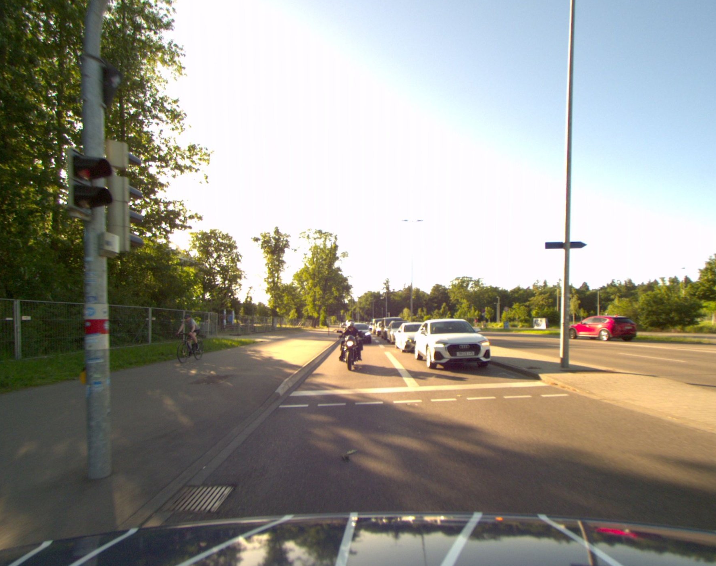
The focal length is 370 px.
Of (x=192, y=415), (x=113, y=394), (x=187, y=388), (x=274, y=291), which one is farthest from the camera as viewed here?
(x=274, y=291)

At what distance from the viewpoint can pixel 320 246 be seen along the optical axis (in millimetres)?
79012

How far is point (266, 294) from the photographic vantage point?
71.4m

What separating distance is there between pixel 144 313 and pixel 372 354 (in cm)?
1263

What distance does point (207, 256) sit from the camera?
2943 inches

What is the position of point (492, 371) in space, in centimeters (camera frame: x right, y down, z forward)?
(399, 266, 1073)

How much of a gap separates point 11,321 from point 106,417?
7421 mm

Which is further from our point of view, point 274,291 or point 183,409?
point 274,291

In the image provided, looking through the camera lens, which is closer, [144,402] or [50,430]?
[50,430]

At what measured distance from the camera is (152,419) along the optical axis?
5928 millimetres

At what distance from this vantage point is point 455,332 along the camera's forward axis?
12951 millimetres

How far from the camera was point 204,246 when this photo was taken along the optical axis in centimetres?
6690

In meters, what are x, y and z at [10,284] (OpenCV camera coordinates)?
(-11.55, 0.06, 12.17)

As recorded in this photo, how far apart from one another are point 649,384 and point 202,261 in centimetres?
7420

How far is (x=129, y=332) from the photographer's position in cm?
1896

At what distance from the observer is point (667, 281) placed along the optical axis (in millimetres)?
32735

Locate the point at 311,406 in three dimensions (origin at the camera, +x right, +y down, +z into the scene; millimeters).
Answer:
(-941, 2495, 7139)

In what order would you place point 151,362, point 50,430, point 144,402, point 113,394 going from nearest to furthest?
1. point 50,430
2. point 144,402
3. point 113,394
4. point 151,362

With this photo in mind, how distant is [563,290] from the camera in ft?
32.2

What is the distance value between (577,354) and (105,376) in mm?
16769

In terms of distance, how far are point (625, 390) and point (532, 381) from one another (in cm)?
196

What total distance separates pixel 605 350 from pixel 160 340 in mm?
22476

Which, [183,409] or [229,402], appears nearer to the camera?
[183,409]
